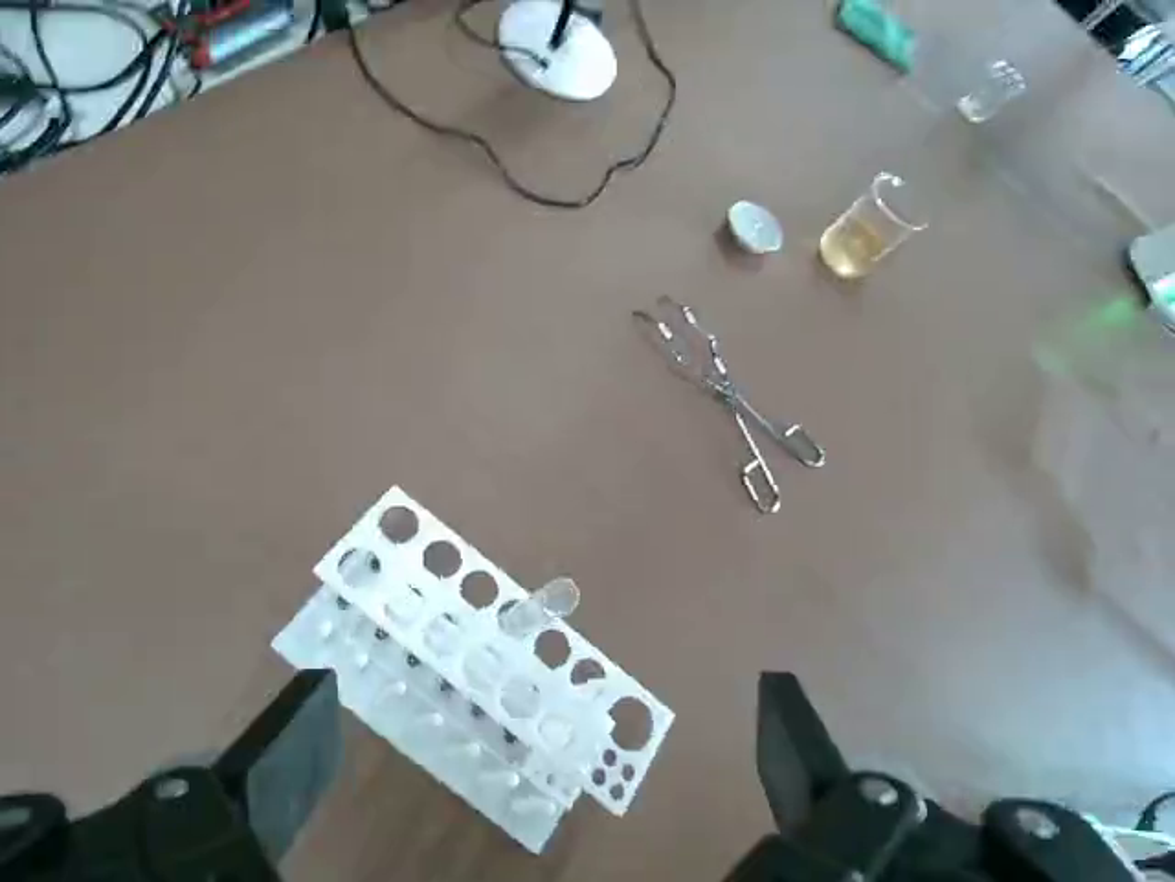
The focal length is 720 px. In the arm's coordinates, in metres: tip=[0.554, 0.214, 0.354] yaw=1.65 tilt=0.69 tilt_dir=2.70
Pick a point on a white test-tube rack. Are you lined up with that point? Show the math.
White test-tube rack: pixel (470, 669)
Where the gripper would land if lowered straight down: (378, 758)
Error right in the picture ≈ 0.035 m
Error up in the picture ≈ 0.043 m
Picture right, in the arm's axes = (cos(yaw), sin(yaw)) = (cos(1.65), sin(1.65)) = (-0.079, 0.997)
Picture up, in the arm's axes = (-sin(yaw), cos(yaw)) = (-0.997, -0.079)
Move = error right × picture right + error up × picture up = 0.035 × (-0.079, 0.997) + 0.043 × (-0.997, -0.079) = (-0.046, 0.031) m
Target = tip + move = (0.554, 0.214) + (-0.046, 0.031) = (0.508, 0.245) m
Distance to move = √((-0.046)² + 0.031²) = 0.055 m
Lined up (within 0.02 m)? 0.055 ≥ 0.02, so no
